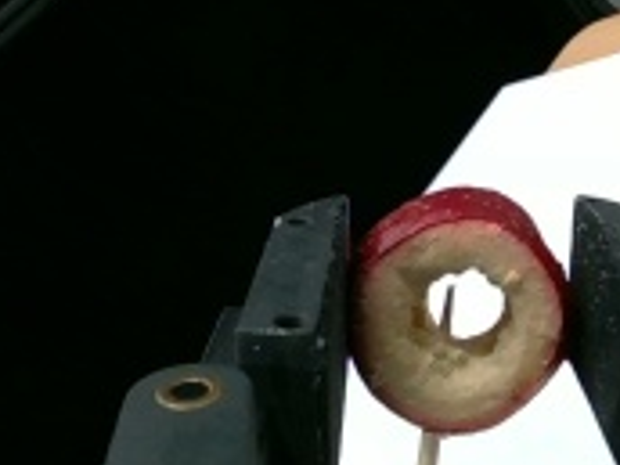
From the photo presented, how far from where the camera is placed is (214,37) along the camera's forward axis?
126.6cm

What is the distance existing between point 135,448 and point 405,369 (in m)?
0.038

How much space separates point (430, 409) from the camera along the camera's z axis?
0.093 metres

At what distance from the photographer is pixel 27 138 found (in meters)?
1.165

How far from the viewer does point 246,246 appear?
1.286m

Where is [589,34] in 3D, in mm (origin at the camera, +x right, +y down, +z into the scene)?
(224, -159, 603)

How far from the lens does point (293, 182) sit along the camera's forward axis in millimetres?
1316

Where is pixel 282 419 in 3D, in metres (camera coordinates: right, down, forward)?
(-0.002, 0.018, 0.075)

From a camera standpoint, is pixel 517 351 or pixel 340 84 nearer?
pixel 517 351

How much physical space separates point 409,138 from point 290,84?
24.0 centimetres

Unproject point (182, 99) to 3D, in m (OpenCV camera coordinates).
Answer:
(-0.195, -0.209, 1.247)

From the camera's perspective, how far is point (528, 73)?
1.485 metres

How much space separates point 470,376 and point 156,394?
0.127 feet

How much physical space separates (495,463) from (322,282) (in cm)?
26.9

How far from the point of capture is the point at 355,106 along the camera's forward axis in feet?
4.451

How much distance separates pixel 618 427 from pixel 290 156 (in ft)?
4.064

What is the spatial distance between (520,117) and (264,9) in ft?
2.677

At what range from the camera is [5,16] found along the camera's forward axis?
114.3 centimetres

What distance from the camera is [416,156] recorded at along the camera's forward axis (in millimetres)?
1401
